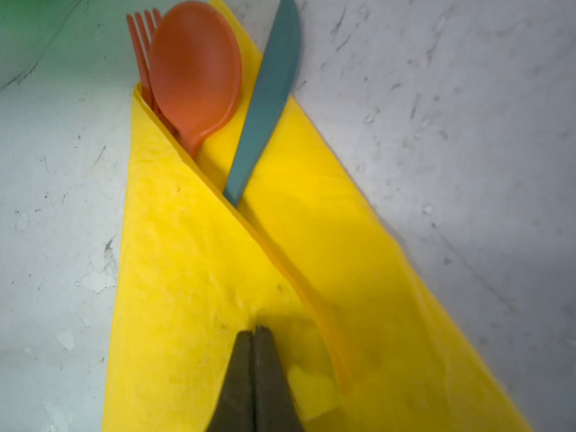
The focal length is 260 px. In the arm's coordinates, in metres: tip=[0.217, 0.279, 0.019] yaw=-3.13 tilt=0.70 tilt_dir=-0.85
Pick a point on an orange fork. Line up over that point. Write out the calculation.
Orange fork: pixel (142, 37)
Spot straight below the gripper: (256, 336)
Error right in the image ≈ -0.047 m
Error up in the image ≈ 0.115 m
Image right, in the arm's axes = (cos(yaw), sin(yaw)) = (cos(-3.13), sin(-3.13)) = (-1.000, -0.012)
Image up, in the arm's axes = (-sin(yaw), cos(yaw)) = (0.012, -1.000)
Move = error right * image right + error up * image up = -0.047 * (-1.000, -0.012) + 0.115 * (0.012, -1.000) = (0.048, -0.114) m
Target = tip + move = (0.217, 0.279) + (0.048, -0.114) = (0.265, 0.165) m
Length of the move = sqrt(0.048^2 + (-0.114)^2) = 0.124 m
Lined up before the move (within 0.02 m)? 0.124 >= 0.02, so no
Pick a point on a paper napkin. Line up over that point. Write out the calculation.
Paper napkin: pixel (206, 269)
Spot straight below the gripper: (256, 336)
Error right in the image ≈ -0.018 m
Error up in the image ≈ 0.023 m
Image right, in the arm's axes = (cos(yaw), sin(yaw)) = (cos(-3.13), sin(-3.13)) = (-1.000, -0.012)
Image up, in the arm's axes = (-sin(yaw), cos(yaw)) = (0.012, -1.000)
Move = error right * image right + error up * image up = -0.018 * (-1.000, -0.012) + 0.023 * (0.012, -1.000) = (0.018, -0.023) m
Target = tip + move = (0.217, 0.279) + (0.018, -0.023) = (0.235, 0.256) m
Length of the move = sqrt(0.018^2 + (-0.023)^2) = 0.029 m
Lined up before the move (within 0.02 m)? 0.029 >= 0.02, so no
